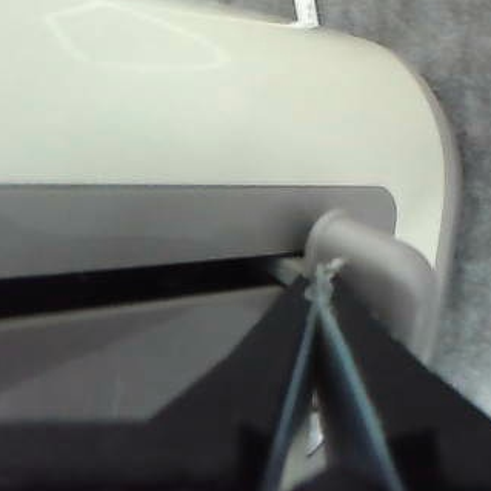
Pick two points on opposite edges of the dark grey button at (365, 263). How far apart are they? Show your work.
True size ≈ 3.1 cm
Opposite edges: (314, 224), (437, 318)
Apparent size = √((437 − 314)² + (318 − 224)²) = 155 px
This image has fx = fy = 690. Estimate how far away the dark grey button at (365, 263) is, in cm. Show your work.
Depth = focal length × true size / apparent size = 690 × 3.1 / 155 = 13.8 cm
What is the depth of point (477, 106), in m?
0.198
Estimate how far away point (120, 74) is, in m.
0.116
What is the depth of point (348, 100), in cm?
15.6
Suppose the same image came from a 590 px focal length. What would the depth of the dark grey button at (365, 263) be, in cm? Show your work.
Depth = focal length × true size / apparent size = 590 × 3.1 / 155 = 11.8 cm
